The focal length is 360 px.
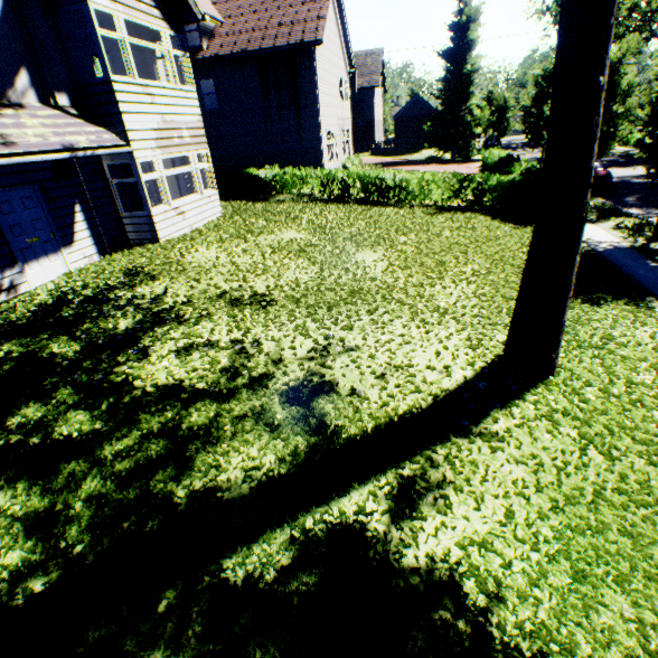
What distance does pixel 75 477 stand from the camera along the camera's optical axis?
395cm

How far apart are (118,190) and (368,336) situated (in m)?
9.38

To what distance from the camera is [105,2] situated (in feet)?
29.1

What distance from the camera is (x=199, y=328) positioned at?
6.83 m

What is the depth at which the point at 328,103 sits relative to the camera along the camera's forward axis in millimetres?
21589

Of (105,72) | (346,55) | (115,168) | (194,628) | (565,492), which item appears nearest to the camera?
(194,628)

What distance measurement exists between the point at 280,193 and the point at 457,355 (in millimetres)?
15365

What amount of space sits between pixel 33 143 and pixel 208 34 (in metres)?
18.2

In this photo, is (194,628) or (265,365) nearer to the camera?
(194,628)

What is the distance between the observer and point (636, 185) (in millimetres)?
20836

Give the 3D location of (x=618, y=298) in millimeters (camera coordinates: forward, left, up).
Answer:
(8788, -7049, 761)

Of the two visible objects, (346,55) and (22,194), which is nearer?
(22,194)

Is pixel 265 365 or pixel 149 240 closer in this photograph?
pixel 265 365

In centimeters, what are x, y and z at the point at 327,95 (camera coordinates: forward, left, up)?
(2127, 12, 1414)

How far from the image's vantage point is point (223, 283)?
8.75 meters

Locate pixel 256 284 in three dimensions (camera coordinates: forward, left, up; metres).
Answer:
(8.61, 1.75, 1.08)

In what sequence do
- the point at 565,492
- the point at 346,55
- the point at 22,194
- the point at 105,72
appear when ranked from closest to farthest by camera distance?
1. the point at 565,492
2. the point at 22,194
3. the point at 105,72
4. the point at 346,55

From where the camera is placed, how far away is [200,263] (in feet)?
33.2

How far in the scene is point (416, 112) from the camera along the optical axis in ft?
139

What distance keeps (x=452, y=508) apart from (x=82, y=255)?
11.0m

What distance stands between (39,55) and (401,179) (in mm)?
13740

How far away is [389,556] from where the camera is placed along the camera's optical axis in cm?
343

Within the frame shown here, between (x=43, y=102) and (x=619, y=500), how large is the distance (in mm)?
13560
